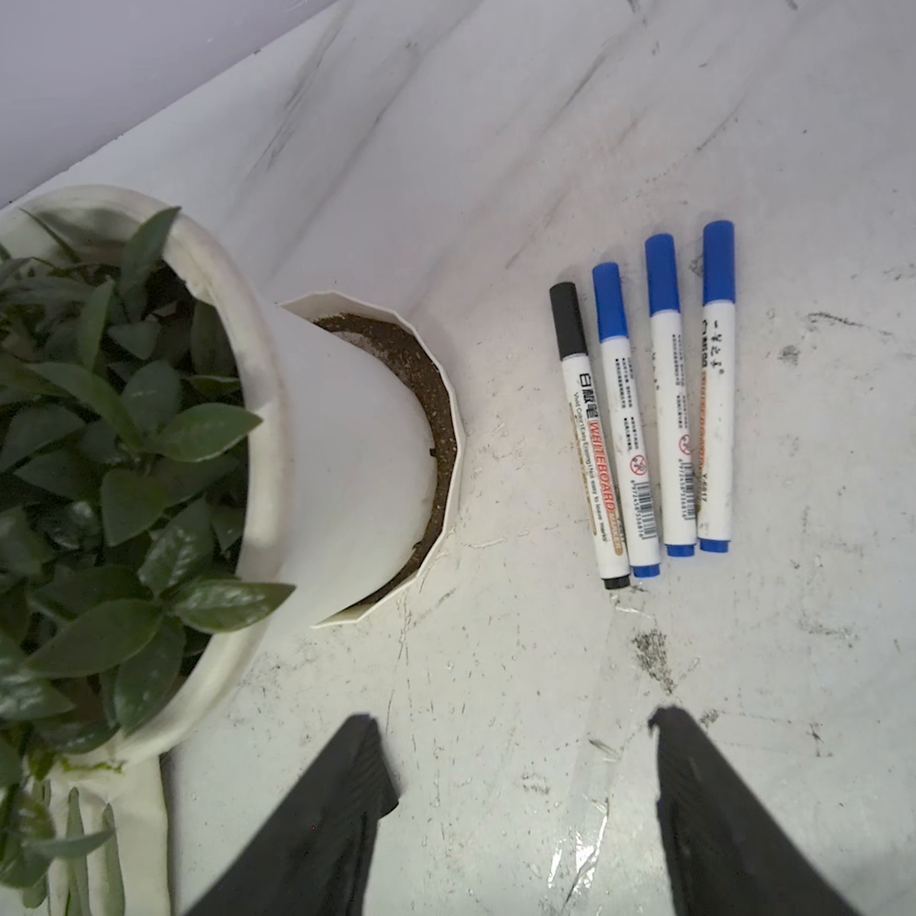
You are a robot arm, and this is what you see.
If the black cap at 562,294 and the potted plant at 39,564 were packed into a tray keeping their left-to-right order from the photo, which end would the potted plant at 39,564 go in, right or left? left
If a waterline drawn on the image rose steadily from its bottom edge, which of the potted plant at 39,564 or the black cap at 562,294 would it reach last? the black cap
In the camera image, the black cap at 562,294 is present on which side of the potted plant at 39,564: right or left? right
